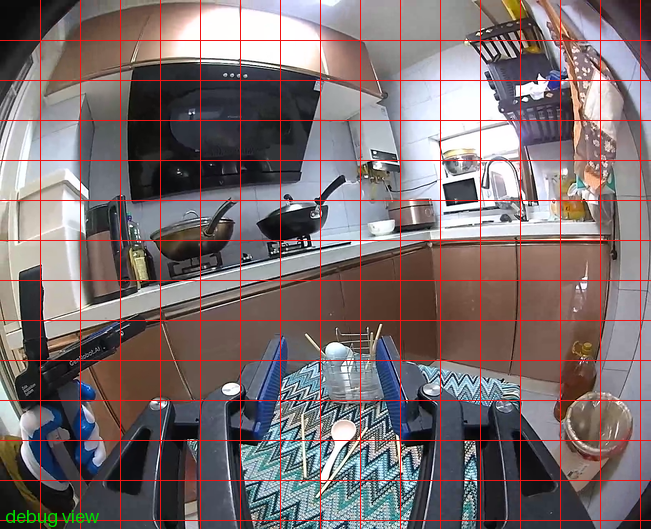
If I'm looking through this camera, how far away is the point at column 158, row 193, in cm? The point at column 158, row 193 sits about 87.7 centimeters away.
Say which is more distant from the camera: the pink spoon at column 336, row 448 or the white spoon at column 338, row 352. It's the white spoon.
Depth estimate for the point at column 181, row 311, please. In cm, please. It's roughly 54.2 centimeters from the lens.
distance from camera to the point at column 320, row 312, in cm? It's roughly 79.8 centimeters from the lens.
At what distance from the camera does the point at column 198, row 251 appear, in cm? The point at column 198, row 251 sits about 76.9 centimeters away.
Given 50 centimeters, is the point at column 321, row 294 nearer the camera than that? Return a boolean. False
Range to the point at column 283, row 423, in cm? Roughly 48.9 centimeters.
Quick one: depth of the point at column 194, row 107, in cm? The camera is 69.1 centimeters from the point at column 194, row 107.
